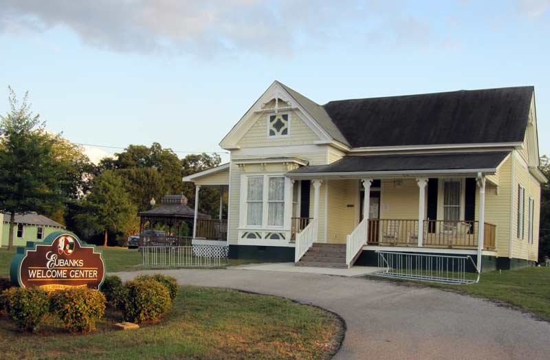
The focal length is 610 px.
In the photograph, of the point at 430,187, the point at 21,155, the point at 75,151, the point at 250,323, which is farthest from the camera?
the point at 75,151

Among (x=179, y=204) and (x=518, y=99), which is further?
(x=179, y=204)

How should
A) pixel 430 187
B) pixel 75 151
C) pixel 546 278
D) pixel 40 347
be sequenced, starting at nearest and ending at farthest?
pixel 40 347, pixel 546 278, pixel 430 187, pixel 75 151

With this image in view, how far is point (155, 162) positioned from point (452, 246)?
176 ft

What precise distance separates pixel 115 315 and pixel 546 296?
382 inches

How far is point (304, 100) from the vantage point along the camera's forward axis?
25.6m

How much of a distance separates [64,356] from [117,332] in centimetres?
157

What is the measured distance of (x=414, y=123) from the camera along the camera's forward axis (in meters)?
24.9

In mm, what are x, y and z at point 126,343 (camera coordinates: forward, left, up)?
(8742, 2150, -2368)

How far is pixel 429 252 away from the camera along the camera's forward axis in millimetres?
20438

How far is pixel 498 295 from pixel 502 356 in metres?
5.92

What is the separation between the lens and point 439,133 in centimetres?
2369

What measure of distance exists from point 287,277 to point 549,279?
317 inches

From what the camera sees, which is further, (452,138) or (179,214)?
(179,214)

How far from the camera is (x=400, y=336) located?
9.55 meters

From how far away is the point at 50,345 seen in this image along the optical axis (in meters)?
8.61

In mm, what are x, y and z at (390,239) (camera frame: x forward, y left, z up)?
(21656, -4120, -2128)

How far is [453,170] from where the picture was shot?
64.4 ft

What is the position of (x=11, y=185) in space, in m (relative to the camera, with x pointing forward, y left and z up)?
(32.25, 14.05, -0.31)

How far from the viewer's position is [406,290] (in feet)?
48.2

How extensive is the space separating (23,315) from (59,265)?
4.64ft

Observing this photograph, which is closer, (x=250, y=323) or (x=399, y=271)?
(x=250, y=323)

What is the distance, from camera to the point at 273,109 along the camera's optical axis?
80.6 ft
